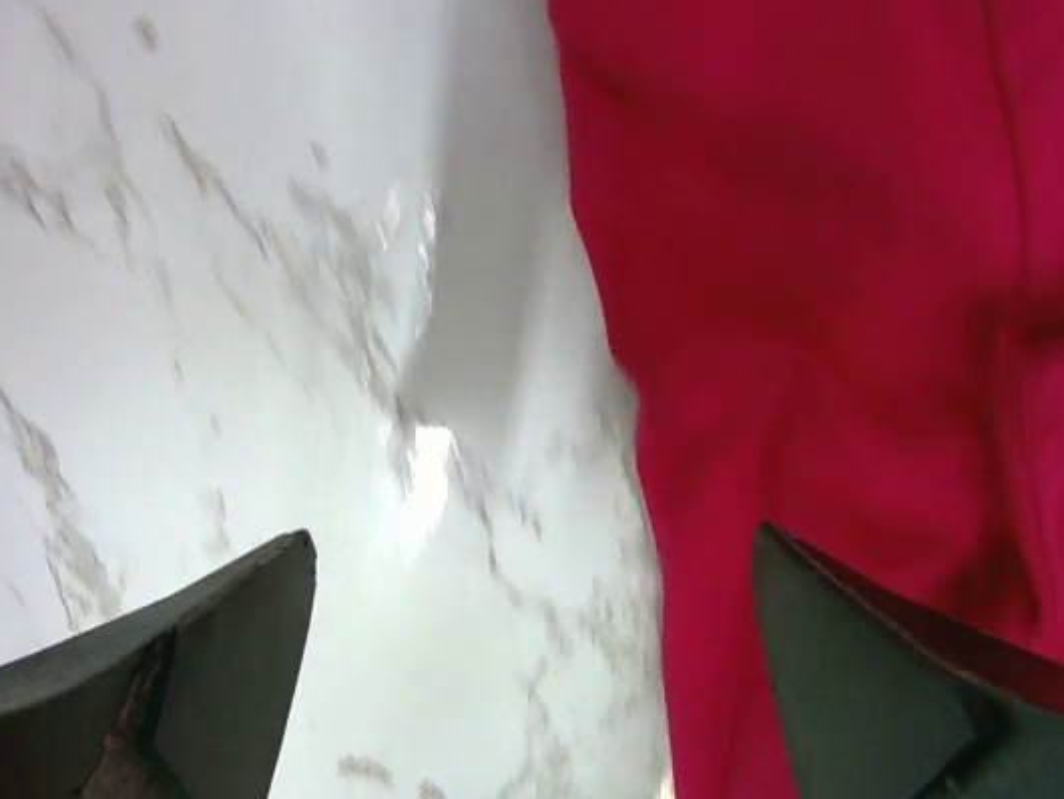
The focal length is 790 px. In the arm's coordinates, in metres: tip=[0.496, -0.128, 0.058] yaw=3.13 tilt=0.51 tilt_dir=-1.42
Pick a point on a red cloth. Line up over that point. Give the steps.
Red cloth: at (874, 189)
Going straight down, the gripper lands at: (545, 475)
Gap right in the image ≈ 0.062 m
Gap up in the image ≈ 0.064 m
Image right, in the arm's axes = (cos(yaw), sin(yaw)) = (cos(3.13), sin(3.13)) = (-1.000, 0.012)
Image up, in the arm's axes = (-sin(yaw), cos(yaw)) = (-0.012, -1.000)
Move = gap right · image right + gap up · image up = 0.062 · (-1.000, 0.012) + 0.064 · (-0.012, -1.000) = (-0.063, -0.063) m
Goal = tip + move = (0.496, -0.128) + (-0.063, -0.063) = (0.433, -0.191) m
Distance to move = √((-0.063)² + (-0.063)²) = 0.089 m
Already lined up (within 0.02 m)? 0.089 ≥ 0.02, so no
